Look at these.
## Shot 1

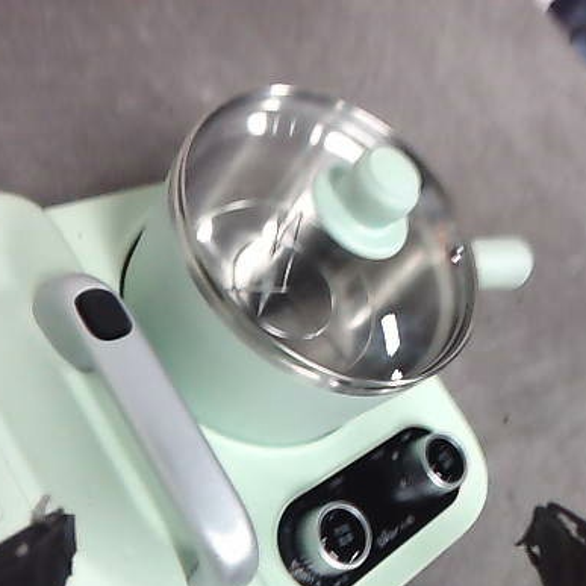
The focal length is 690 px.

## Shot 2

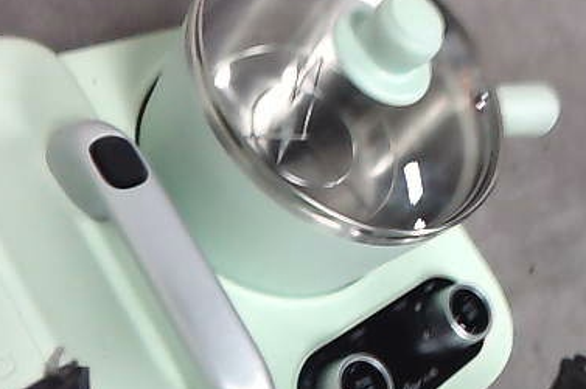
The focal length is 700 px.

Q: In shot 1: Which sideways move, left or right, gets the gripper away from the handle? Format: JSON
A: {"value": "right"}
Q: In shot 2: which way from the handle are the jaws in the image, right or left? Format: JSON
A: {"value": "right"}
